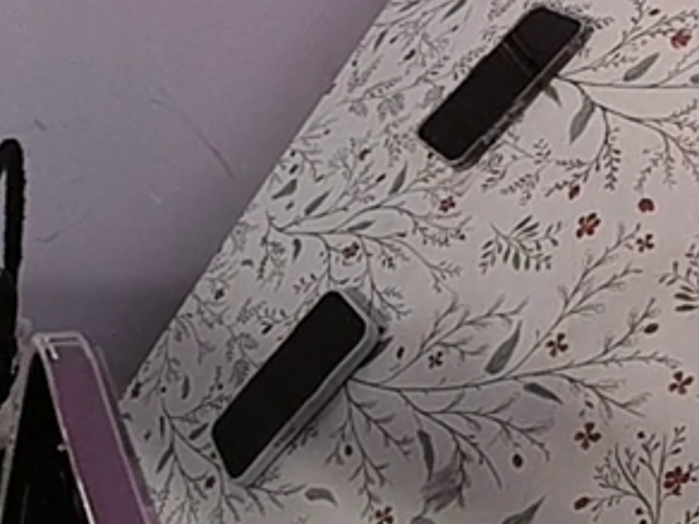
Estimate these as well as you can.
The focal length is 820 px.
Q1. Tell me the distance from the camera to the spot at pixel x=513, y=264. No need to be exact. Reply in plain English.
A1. Depth: 502 millimeters.

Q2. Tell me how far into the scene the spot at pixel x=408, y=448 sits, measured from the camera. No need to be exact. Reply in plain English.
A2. The depth is 475 millimeters.

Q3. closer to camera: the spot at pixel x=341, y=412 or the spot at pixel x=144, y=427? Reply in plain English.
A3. Looks like the spot at pixel x=341, y=412.

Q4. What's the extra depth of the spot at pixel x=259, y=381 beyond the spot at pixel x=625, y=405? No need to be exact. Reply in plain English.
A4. 201 millimeters, approximately.

